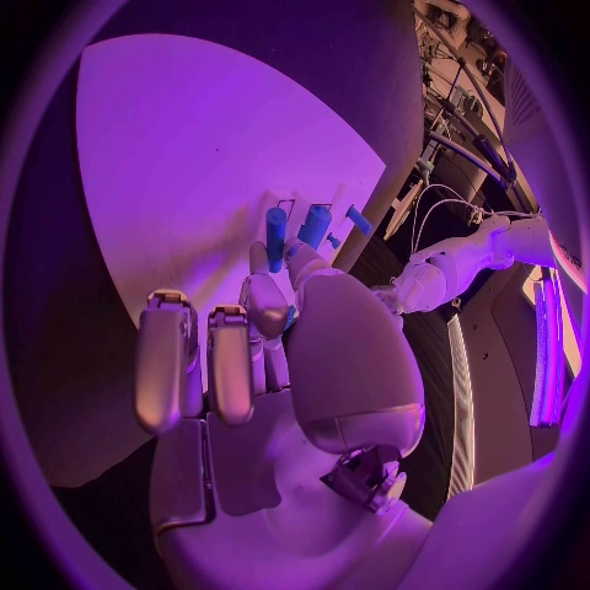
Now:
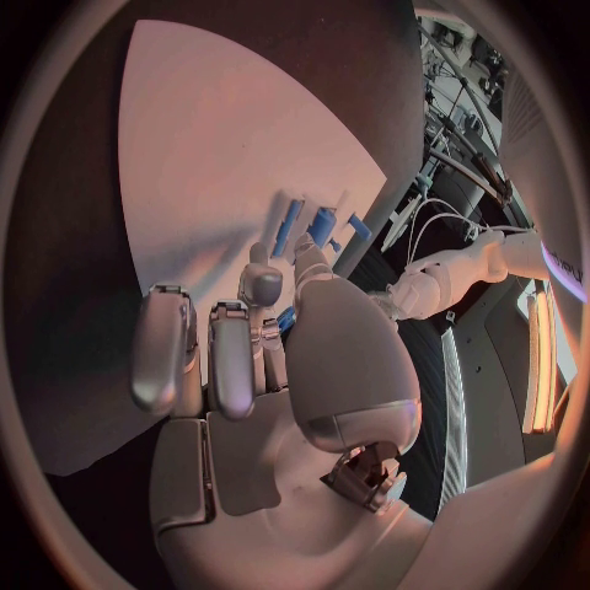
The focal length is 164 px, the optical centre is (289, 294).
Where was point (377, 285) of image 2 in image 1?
[382, 276]
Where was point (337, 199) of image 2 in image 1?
[332, 194]
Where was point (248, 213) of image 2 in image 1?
[233, 219]
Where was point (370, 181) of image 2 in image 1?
[368, 171]
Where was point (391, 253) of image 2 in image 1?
[395, 241]
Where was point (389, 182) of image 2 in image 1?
[388, 169]
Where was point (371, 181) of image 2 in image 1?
[369, 171]
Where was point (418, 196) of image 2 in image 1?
[420, 181]
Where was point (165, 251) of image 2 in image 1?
[148, 270]
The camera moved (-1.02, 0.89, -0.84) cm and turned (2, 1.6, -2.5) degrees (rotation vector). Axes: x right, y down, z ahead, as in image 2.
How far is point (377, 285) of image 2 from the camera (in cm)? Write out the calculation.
Same point in image 1: (382, 276)
Lens distortion: too large to triangulate
Depth ≈ 180.8 cm
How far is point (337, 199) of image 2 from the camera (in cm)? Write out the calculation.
Same point in image 1: (332, 194)
Lens distortion: too large to triangulate
Depth ≈ 19.6 cm
